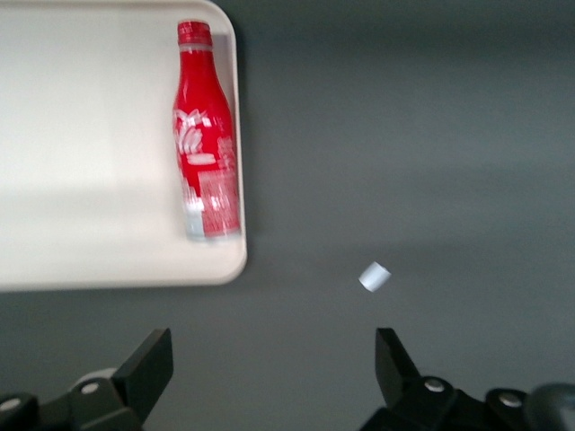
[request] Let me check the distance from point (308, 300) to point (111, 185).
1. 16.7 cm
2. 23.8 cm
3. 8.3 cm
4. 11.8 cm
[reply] 2. 23.8 cm
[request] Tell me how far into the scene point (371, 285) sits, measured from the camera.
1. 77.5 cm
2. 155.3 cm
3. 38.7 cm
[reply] 3. 38.7 cm
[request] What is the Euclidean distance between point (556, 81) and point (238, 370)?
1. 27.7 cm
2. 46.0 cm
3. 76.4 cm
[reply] 2. 46.0 cm
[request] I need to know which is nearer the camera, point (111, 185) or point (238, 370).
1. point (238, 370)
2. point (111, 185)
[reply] 2. point (111, 185)
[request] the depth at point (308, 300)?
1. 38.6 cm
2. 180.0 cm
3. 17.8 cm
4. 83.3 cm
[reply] 1. 38.6 cm
